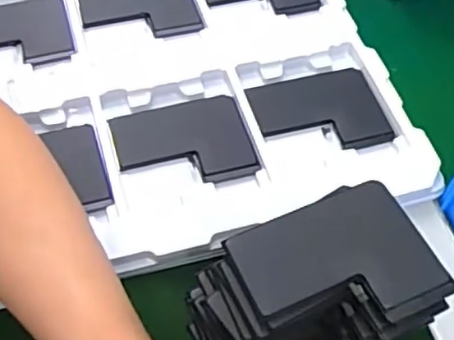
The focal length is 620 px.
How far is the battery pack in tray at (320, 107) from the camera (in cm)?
44.0
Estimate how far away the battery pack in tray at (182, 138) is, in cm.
42.4
